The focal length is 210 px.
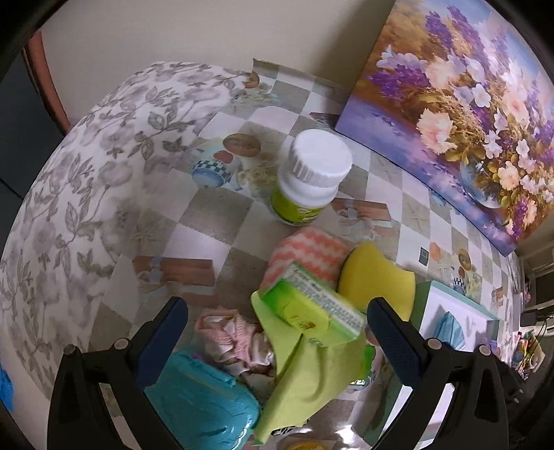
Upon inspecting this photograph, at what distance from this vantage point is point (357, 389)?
18.9cm

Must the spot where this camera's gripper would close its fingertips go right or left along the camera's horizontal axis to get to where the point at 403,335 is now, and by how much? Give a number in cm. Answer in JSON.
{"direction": "right", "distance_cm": 5.4}

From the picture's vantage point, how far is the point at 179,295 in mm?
194

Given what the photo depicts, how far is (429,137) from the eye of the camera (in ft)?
0.82

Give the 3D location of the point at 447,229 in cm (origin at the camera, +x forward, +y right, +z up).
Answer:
(29.2, 31.0, 1.5)

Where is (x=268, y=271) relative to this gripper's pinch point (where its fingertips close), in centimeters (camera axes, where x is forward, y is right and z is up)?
(4.8, -0.6, 0.6)

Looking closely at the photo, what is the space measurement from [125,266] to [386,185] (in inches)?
14.57

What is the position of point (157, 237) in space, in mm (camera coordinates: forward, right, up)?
(209, -131, 0)

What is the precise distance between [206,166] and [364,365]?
0.29 meters

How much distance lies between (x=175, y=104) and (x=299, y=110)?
0.22 m

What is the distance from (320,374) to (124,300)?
20.7 centimetres

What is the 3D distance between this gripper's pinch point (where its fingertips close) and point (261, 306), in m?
0.03

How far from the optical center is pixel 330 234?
246 millimetres

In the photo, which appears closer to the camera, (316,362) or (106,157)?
(316,362)

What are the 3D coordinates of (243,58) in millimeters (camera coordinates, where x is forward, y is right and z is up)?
(321, -68, 372)

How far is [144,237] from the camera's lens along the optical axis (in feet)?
0.68

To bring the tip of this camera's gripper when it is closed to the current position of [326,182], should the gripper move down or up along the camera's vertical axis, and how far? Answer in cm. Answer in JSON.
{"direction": "up", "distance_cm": 7.7}

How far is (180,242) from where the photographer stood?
0.697ft

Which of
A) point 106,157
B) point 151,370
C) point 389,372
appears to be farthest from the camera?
point 106,157

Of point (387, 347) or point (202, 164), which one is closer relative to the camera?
point (387, 347)

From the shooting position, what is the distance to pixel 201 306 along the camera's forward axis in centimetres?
19.6

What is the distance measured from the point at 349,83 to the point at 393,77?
0.14 meters

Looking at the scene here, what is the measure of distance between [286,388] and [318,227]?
17.7cm

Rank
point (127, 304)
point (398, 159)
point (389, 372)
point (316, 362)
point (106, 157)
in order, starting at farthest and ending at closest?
point (398, 159)
point (106, 157)
point (389, 372)
point (127, 304)
point (316, 362)

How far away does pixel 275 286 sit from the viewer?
0.13 metres

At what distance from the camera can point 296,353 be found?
0.14 metres

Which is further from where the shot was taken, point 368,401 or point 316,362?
point 368,401
